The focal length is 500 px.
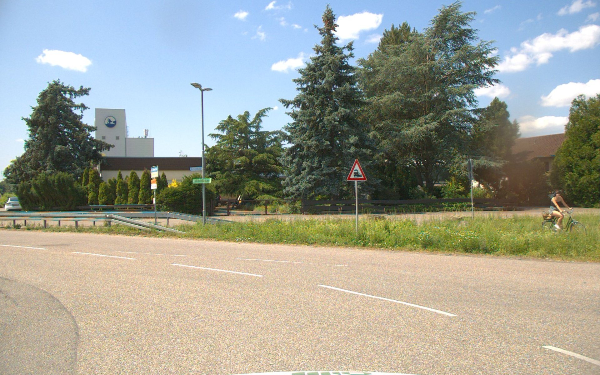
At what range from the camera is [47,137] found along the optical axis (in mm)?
38211

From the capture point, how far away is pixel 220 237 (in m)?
19.0

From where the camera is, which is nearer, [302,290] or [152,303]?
[152,303]

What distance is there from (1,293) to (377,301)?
620cm

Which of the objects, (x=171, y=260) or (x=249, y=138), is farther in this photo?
(x=249, y=138)

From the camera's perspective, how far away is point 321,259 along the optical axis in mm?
13155

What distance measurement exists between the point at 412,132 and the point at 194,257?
27441 millimetres

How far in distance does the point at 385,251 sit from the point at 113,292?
368 inches

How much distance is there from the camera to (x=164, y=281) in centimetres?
936

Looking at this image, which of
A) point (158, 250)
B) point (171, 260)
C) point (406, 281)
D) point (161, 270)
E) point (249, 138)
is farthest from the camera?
point (249, 138)

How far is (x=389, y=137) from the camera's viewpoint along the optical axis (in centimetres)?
3820

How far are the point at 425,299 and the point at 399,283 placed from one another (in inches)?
53.1

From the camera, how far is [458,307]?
23.0ft

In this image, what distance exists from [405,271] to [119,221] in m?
15.3

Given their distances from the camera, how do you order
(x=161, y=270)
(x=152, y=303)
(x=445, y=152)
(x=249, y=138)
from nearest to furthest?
(x=152, y=303)
(x=161, y=270)
(x=445, y=152)
(x=249, y=138)

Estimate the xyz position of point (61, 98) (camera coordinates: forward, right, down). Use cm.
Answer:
(4106, -1979, -668)

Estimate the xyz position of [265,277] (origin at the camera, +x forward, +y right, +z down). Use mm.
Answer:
(9799, -764, 1729)

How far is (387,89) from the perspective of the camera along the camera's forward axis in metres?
45.1

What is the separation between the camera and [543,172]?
4607cm

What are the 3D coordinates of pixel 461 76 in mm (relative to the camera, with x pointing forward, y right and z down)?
(44802, 13898, -9125)

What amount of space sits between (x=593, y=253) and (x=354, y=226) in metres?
8.01

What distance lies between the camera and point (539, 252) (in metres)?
13.8

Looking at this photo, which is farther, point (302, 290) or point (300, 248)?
point (300, 248)
